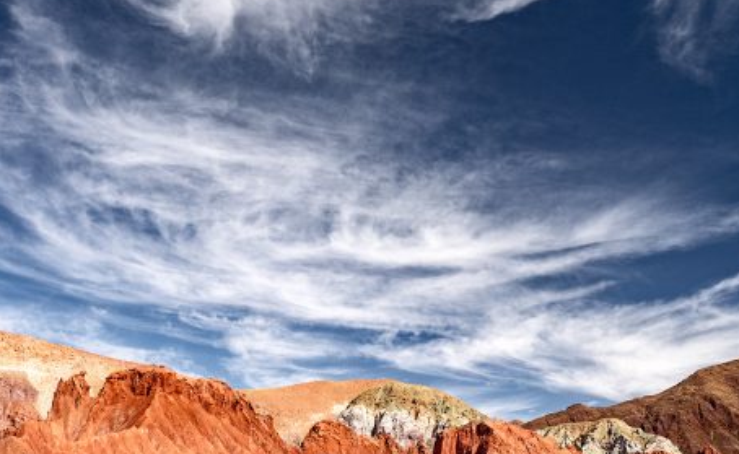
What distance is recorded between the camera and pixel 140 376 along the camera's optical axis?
46884 millimetres

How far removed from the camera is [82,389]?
4282 centimetres

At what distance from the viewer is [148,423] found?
135ft

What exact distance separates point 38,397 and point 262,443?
134ft

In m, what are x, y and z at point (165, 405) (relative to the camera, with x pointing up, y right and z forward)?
(-11.46, -13.09, 43.87)

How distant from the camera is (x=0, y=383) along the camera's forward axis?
75.8 metres

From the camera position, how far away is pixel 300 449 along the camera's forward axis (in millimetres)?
65109

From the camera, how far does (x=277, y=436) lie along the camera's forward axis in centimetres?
5329

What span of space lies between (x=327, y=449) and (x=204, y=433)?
22.1 meters

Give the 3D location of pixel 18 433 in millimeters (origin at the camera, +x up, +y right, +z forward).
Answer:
(-9704, -16470, 31877)

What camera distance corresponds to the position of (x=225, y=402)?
49618 millimetres

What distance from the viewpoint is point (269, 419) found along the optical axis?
180 ft

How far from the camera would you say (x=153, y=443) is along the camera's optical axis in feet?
126

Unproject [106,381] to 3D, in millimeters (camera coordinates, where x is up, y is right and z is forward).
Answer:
(-10552, -17947, 46629)

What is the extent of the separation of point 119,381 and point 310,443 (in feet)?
79.9

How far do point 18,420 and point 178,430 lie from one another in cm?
1049
